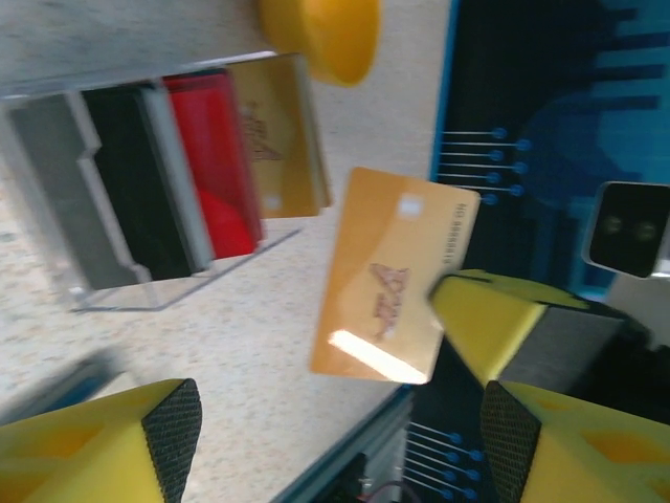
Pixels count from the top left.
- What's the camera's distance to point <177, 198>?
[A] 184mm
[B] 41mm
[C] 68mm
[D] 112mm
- A
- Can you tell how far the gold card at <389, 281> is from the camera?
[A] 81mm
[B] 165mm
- B
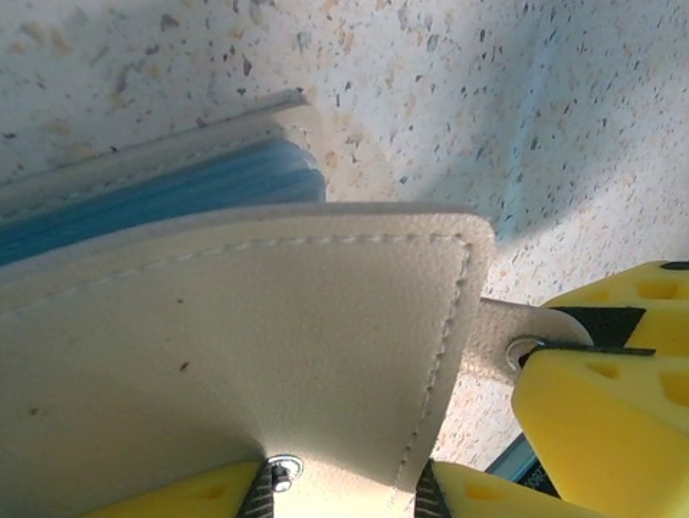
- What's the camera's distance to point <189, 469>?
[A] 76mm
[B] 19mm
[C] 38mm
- A
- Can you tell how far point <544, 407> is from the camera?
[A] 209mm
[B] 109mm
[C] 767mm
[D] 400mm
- B
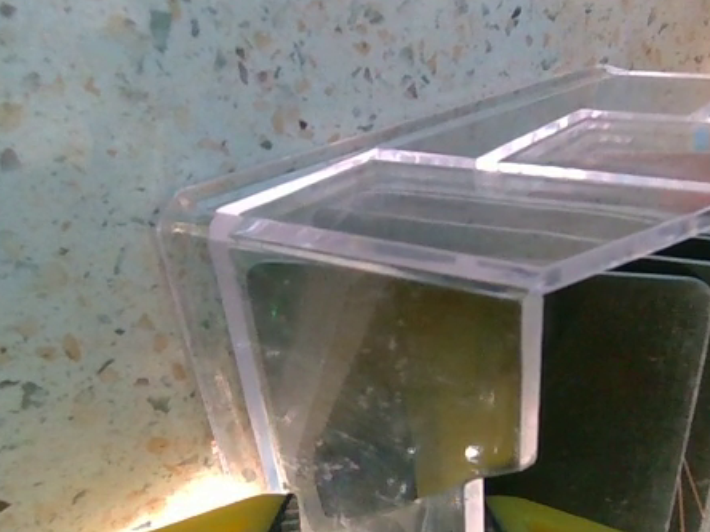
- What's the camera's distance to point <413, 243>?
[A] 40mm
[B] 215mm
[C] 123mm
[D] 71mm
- D
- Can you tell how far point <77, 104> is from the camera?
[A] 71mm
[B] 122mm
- A
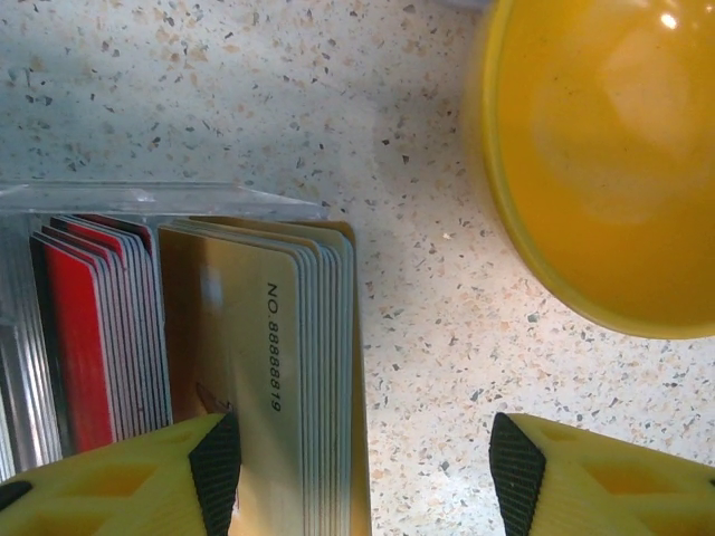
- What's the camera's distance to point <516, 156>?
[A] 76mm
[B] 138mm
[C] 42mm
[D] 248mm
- B
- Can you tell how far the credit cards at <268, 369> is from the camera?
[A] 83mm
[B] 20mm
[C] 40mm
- A
